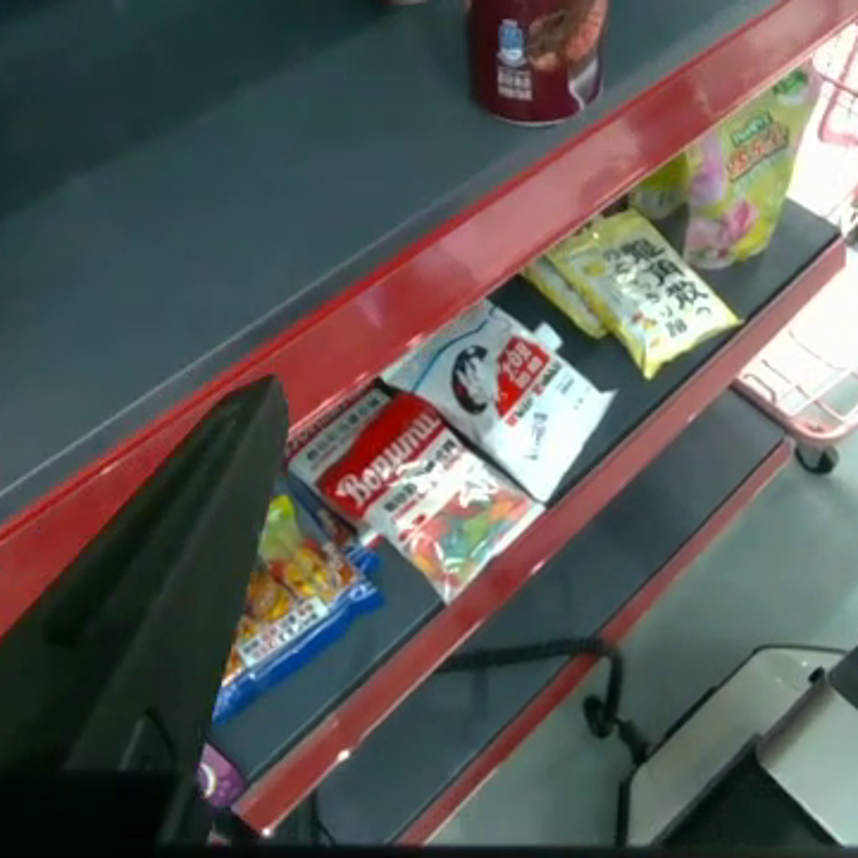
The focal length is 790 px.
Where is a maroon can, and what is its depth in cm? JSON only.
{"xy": [532, 36], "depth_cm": 34.7}
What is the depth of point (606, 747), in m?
1.109
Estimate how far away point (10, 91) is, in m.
0.402
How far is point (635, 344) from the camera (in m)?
0.809
